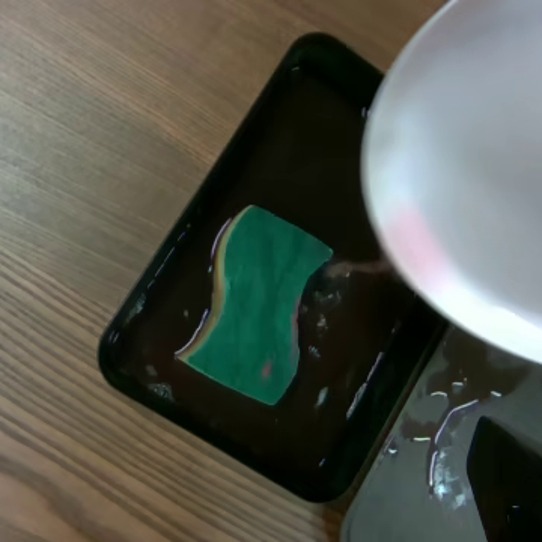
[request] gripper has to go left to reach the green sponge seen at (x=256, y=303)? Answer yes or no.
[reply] no
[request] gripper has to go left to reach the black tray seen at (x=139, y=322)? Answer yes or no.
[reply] yes
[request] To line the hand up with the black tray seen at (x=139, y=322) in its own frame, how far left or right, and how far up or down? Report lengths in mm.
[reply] left: 59, down: 104
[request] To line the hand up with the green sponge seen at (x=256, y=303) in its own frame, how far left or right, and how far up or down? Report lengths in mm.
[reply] right: 21, down: 96
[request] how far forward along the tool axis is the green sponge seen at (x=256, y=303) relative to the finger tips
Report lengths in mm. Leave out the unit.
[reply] 223
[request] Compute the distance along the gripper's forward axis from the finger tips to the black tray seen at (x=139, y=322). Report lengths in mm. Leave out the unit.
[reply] 211
